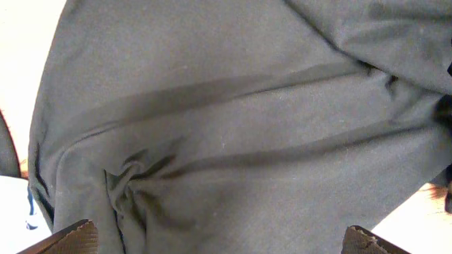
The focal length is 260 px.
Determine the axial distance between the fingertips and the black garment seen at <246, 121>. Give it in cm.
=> 16.9 centimetres
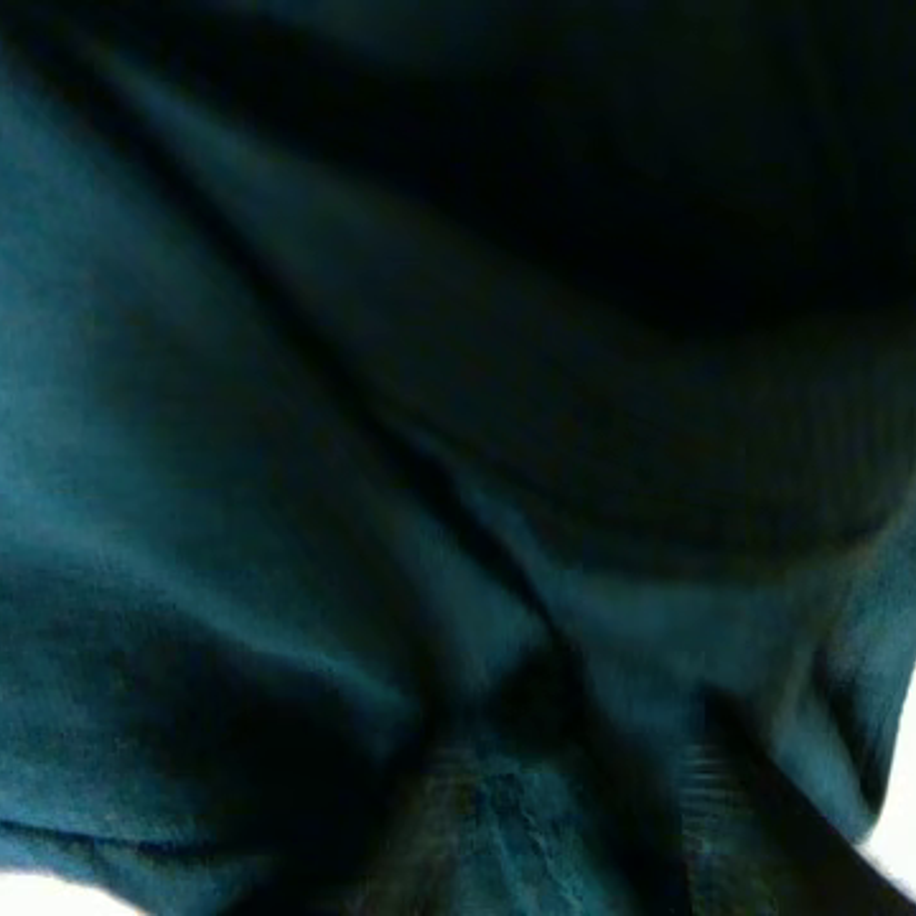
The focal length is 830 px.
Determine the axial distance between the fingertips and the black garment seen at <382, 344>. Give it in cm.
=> 2.9 centimetres
